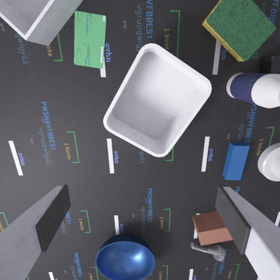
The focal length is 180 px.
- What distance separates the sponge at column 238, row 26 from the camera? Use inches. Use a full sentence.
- By my estimate, the sponge at column 238, row 26 is 11.7 in from the camera.
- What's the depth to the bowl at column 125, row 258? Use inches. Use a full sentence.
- The depth of the bowl at column 125, row 258 is 20.5 in.
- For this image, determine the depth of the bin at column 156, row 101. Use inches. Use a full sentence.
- The distance from the camera to the bin at column 156, row 101 is 14.4 in.
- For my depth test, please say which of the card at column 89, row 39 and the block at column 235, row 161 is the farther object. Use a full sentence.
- From the camera's viewpoint, the farther of the card at column 89, row 39 and the block at column 235, row 161 is the block.
